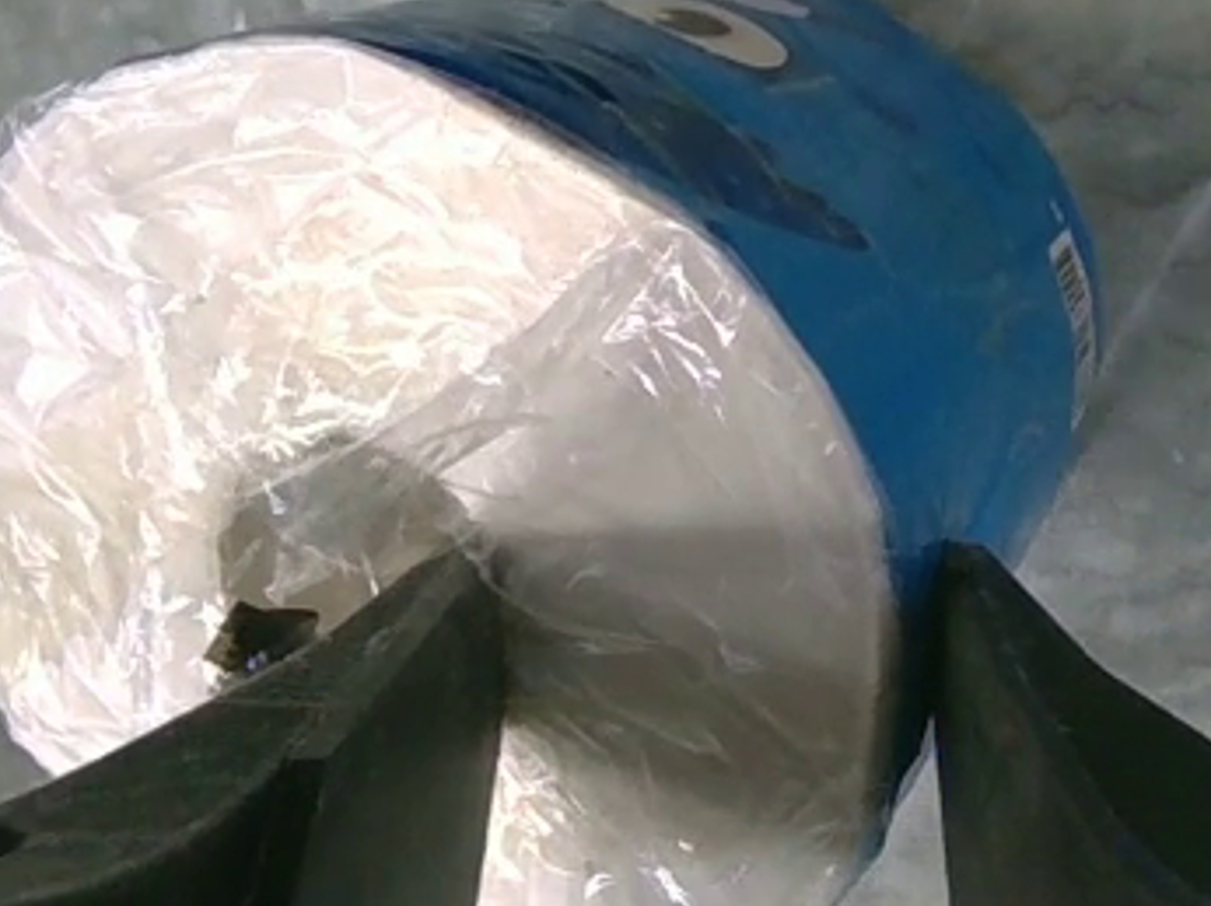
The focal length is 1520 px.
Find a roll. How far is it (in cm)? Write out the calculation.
Position in the image: (435, 281)
Edges: (49, 104), (900, 688)
Span in pixels = sqrt((900 - 49)^2 + (688 - 104)^2) = 1032 px
Real span ≈ 9.5 cm
Depth = focal length * real span / span in pixels = 1520 * 9.5 / 1032 = 14.0 cm
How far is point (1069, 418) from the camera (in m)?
0.198
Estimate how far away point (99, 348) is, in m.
0.148
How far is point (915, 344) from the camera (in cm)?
14.2
